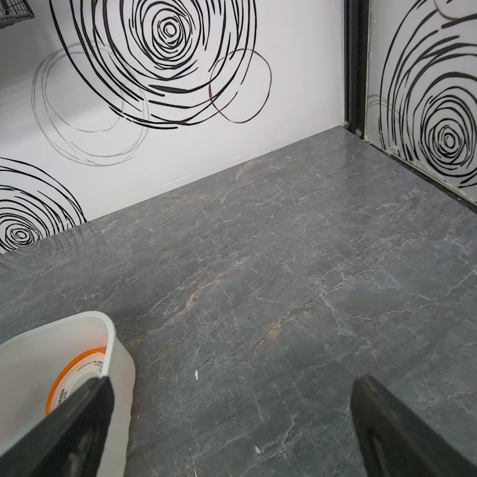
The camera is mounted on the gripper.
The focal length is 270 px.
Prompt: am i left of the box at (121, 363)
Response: No.

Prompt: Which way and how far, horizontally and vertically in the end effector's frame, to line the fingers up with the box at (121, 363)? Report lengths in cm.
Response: Left 10.1 cm; down 11.6 cm.

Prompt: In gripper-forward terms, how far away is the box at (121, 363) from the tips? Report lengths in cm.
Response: Approximately 10.7 cm.

